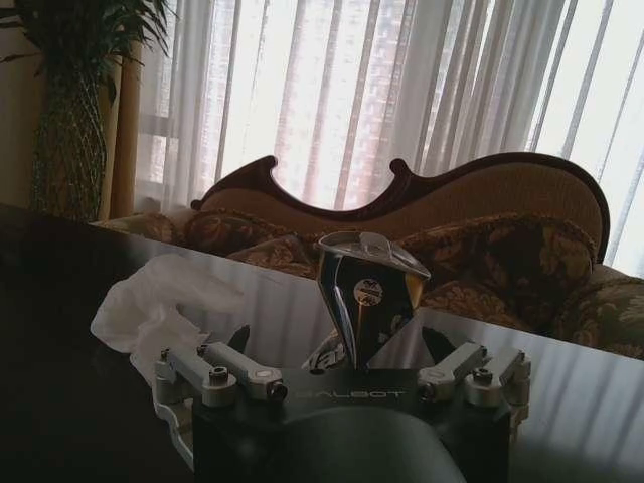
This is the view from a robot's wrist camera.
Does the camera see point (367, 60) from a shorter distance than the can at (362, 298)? No
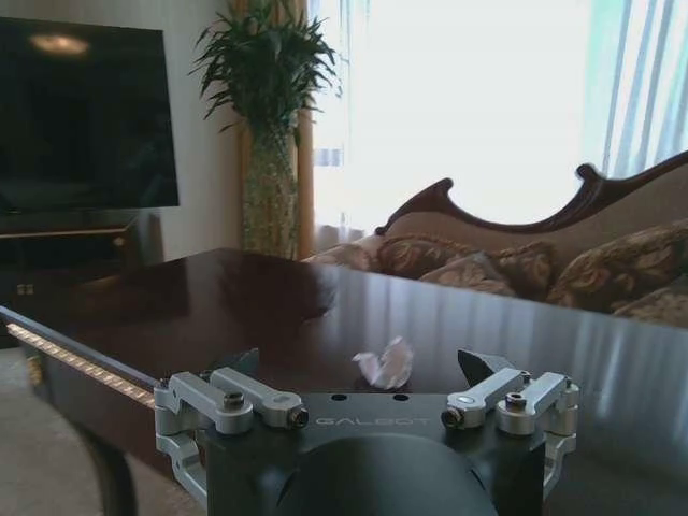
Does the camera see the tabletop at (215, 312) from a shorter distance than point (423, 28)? Yes
